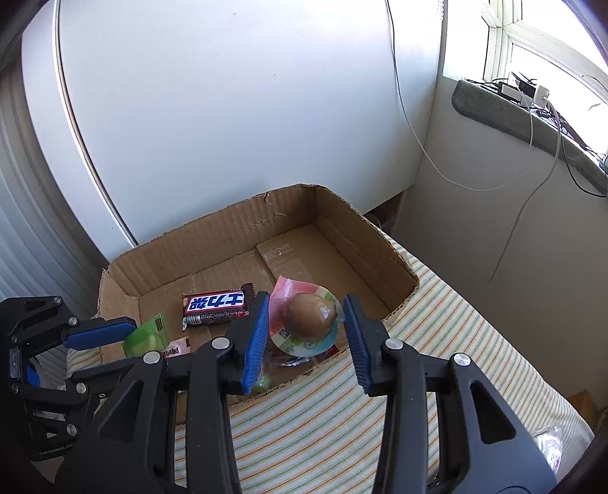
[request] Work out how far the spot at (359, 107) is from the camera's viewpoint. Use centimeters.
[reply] 31.0 cm
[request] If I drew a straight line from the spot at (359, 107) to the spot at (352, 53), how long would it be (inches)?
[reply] 3.5 in
